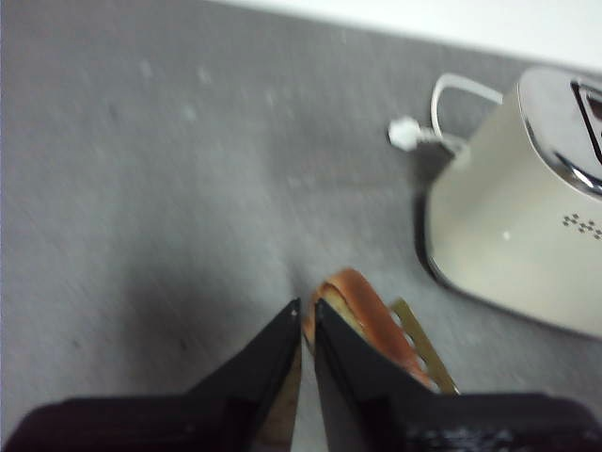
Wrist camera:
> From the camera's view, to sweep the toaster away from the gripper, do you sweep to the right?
yes
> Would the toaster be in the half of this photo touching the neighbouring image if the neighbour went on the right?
yes
